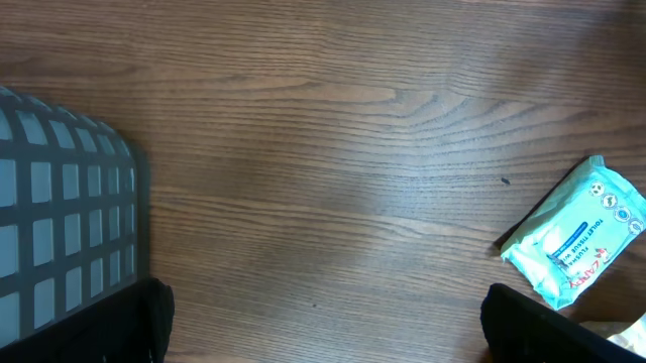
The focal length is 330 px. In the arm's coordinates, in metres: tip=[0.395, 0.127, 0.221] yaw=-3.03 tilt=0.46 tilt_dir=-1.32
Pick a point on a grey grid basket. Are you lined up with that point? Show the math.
Grey grid basket: at (68, 165)
Spot straight below the gripper: (338, 216)
Gap right in the picture ≈ -0.175 m
Gap up in the picture ≈ 0.041 m
Picture right, in the arm's axes = (cos(yaw), sin(yaw)) = (cos(-3.03), sin(-3.03)) = (-0.994, -0.111)
Picture up, in the arm's axes = (-sin(yaw), cos(yaw)) = (0.111, -0.994)
Move = gap right × picture right + gap up × picture up = -0.175 × (-0.994, -0.111) + 0.041 × (0.111, -0.994) = (0.179, -0.021) m
Target = tip + move = (0.395, 0.127) + (0.179, -0.021) = (0.574, 0.106) m
Distance to move = √(0.179² + (-0.021)²) = 0.180 m
Lined up (within 0.02 m)? 0.180 ≥ 0.02, so no
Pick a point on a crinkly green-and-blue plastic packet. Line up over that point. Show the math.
Crinkly green-and-blue plastic packet: at (581, 227)
Spot straight below the gripper: (338, 216)
Gap right in the picture ≈ 0.211 m
Gap up in the picture ≈ -0.003 m
Picture right, in the arm's axes = (cos(yaw), sin(yaw)) = (cos(-3.03), sin(-3.03)) = (-0.994, -0.111)
Picture up, in the arm's axes = (-sin(yaw), cos(yaw)) = (0.111, -0.994)
Move = gap right × picture right + gap up × picture up = 0.211 × (-0.994, -0.111) + (-0.003) × (0.111, -0.994) = (-0.210, -0.020) m
Target = tip + move = (0.395, 0.127) + (-0.210, -0.020) = (0.185, 0.107) m
Distance to move = √((-0.210)² + (-0.020)²) = 0.211 m
Lined up already (within 0.02 m)? 0.211 ≥ 0.02, so no
